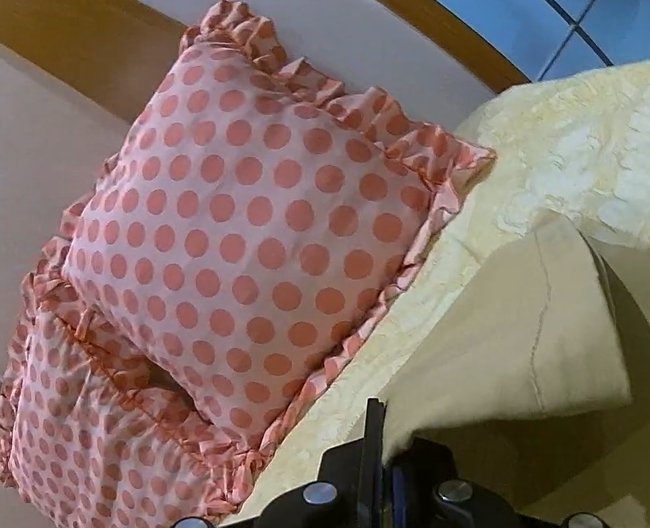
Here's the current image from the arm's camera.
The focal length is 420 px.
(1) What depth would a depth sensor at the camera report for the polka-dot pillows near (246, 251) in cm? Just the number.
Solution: 39.3
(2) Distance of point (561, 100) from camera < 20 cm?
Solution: No
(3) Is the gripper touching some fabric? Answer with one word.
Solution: Yes
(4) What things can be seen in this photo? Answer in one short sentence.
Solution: There are two ruffled polka-dot pillows, a pale yellow patterned cover, a piece of beige cloth and a black gripper.
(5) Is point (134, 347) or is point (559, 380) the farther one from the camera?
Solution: point (134, 347)
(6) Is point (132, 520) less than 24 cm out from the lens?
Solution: No
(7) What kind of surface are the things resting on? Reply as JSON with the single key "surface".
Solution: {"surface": "a soft surface with a pale yellow patterned cover, like a bed"}
